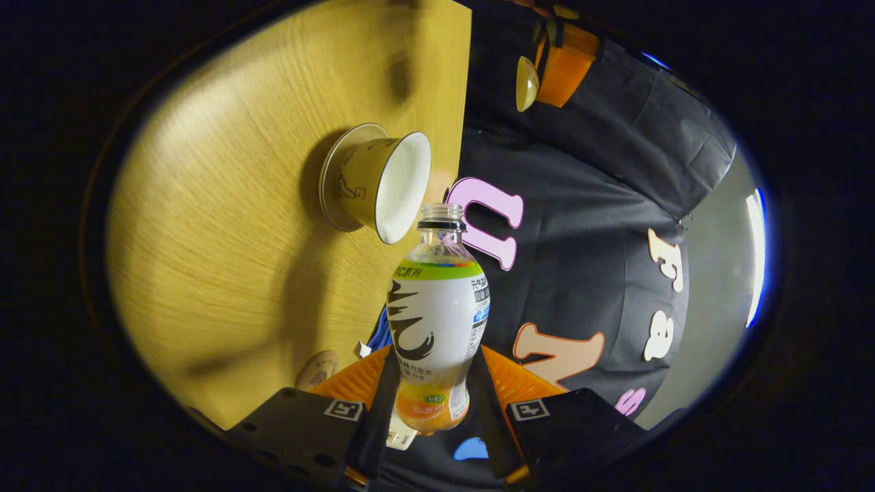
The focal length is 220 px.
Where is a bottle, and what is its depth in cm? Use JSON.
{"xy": [439, 288], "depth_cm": 10.9}
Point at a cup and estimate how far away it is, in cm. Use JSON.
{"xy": [405, 165], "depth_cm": 16.8}
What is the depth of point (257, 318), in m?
0.107
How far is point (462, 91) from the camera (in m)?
0.385
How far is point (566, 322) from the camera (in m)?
0.561
